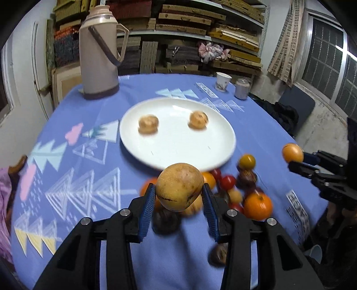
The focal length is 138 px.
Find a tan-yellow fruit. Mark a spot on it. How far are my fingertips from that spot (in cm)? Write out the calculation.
Where the fingertips would meet: at (179, 187), depth ≈ 13.1 cm
Tan-yellow fruit: at (180, 186), depth ≈ 10.6 cm
Ahead = object depth - fingertip depth = 10.6 - 13.1 = -2.5 cm
Right of the fingertips ≈ 0.1 cm
Down from the fingertips ≈ -0.8 cm
Total distance = √(ahead² + right² + down²) = √((-2.5)² + 0.1² + (-0.8)²) = 2.6 cm
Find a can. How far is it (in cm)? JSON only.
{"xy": [242, 89], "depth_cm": 52.3}
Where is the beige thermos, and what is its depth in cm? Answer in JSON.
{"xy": [98, 53], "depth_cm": 31.0}
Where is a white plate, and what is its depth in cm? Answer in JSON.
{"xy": [179, 145], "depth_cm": 28.9}
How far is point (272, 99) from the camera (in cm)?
135.3
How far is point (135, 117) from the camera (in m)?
0.32
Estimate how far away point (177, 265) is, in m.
0.14
